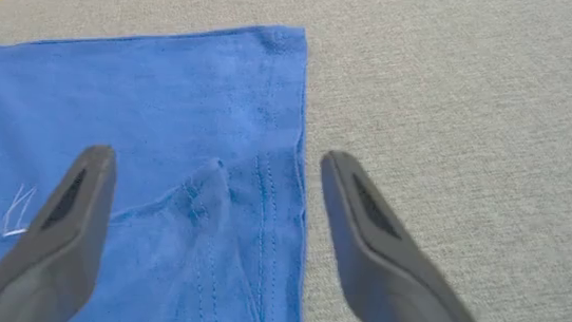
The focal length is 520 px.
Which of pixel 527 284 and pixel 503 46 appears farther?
pixel 503 46

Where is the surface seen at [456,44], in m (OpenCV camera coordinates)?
(0.090, -0.063, 0.294)

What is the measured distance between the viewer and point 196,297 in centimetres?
17.4

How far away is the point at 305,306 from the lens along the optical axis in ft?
0.61

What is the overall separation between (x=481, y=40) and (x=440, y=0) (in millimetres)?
49

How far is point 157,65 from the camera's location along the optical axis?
27.7cm

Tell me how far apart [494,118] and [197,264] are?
15.1 centimetres

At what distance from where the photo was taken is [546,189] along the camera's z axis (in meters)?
0.22

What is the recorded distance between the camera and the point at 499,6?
12.83 inches

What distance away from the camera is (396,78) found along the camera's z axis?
0.27 metres

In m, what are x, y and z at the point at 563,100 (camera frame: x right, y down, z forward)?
(0.126, -0.028, 0.261)

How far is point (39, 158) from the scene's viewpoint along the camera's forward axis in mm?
224

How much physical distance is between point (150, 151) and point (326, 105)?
0.09 metres

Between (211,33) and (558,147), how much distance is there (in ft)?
0.59

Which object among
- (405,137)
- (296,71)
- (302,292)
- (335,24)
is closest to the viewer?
(302,292)

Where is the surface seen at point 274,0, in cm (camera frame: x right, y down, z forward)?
(-0.7, -10.5, 33.9)

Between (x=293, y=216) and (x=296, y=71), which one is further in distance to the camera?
(x=296, y=71)

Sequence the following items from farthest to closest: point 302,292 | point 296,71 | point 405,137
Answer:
point 296,71
point 405,137
point 302,292

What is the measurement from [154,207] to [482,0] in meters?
0.24

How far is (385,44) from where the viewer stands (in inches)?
11.59

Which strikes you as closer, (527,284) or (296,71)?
(527,284)

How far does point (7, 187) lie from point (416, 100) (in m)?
0.19

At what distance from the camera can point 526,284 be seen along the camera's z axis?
7.66 inches
